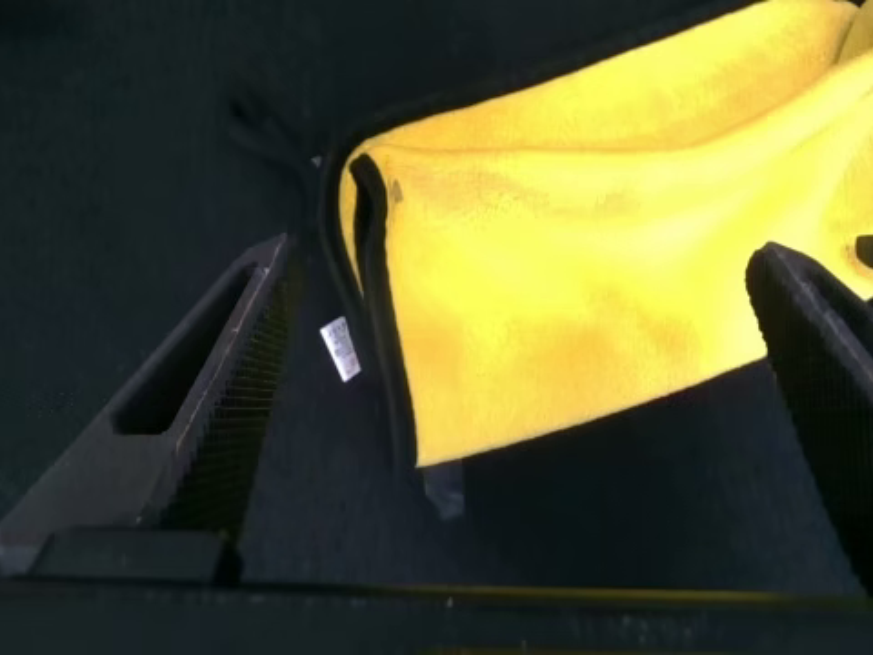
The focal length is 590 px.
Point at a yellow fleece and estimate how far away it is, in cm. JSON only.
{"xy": [590, 197], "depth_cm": 22.7}
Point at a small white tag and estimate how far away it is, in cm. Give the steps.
Pixel: (335, 333)
Opposite edges: (331, 323), (353, 375)
Span in the image = sqrt((353 - 331)^2 + (375 - 323)^2) = 56 px
True span: about 2.3 cm
Depth = focal length * true span / span in the image = 590 * 2.3 / 56 = 24.2 cm
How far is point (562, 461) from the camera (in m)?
0.25
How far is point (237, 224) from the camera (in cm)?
23.9
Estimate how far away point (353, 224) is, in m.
0.23
